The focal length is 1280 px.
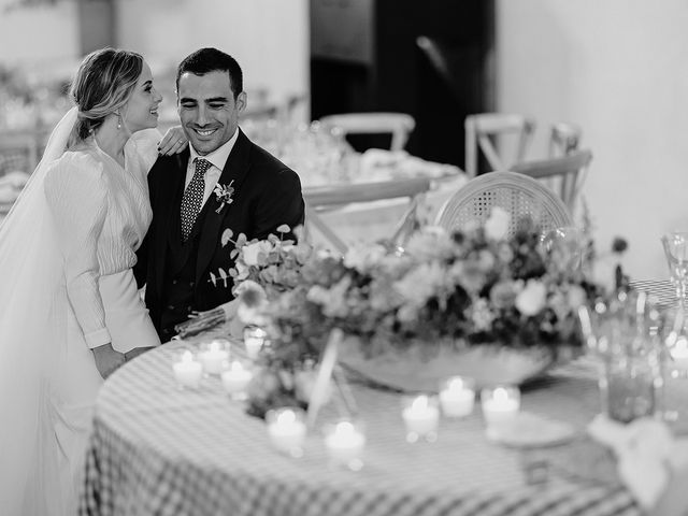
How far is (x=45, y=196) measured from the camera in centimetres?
282

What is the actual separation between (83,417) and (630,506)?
5.02ft

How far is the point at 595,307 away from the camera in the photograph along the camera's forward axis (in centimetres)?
207

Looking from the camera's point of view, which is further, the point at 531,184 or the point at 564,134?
the point at 564,134

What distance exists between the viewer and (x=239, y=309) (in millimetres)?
2240

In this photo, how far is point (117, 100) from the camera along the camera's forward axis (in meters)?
2.88

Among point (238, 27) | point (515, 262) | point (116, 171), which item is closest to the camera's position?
point (515, 262)

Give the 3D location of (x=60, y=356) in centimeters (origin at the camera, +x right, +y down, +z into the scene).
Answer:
(-63, 22, 284)

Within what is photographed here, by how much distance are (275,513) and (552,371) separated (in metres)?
0.71

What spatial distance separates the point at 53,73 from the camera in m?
10.1

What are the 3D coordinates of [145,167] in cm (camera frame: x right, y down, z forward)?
(-48, -22, 311)

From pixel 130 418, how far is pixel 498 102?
5878mm

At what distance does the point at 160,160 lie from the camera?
10.0 feet

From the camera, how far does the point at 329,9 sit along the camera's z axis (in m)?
7.25

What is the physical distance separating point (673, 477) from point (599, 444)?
4.3 inches

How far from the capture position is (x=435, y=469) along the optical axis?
1.74 meters

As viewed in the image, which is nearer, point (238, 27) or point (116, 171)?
point (116, 171)

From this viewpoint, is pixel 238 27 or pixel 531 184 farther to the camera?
pixel 238 27

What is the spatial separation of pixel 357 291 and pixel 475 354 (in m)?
0.21

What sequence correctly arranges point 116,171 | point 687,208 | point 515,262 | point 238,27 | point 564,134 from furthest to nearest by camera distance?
point 238,27, point 687,208, point 564,134, point 116,171, point 515,262

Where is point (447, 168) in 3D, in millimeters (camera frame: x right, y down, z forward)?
(431, -373, 5309)

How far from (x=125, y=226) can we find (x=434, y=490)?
4.75 feet

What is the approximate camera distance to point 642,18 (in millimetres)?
6559
